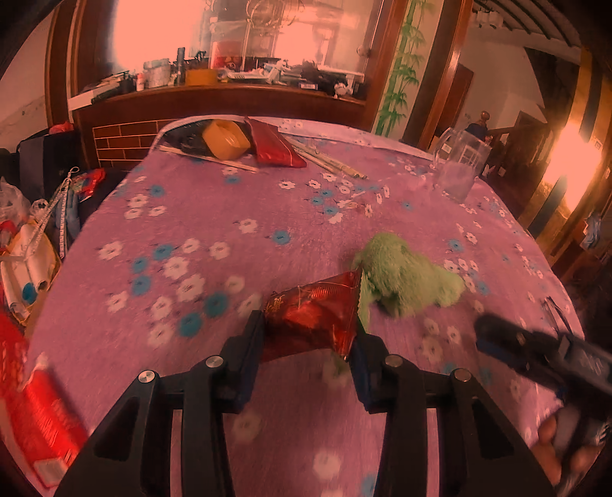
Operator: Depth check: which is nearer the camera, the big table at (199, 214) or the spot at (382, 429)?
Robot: the spot at (382, 429)
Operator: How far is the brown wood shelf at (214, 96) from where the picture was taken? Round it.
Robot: about 55 centimetres
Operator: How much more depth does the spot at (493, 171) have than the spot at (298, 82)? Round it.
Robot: about 171 centimetres
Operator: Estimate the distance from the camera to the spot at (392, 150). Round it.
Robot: about 53 centimetres
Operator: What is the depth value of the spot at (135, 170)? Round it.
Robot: about 28 centimetres
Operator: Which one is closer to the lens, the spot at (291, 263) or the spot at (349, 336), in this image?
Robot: the spot at (349, 336)
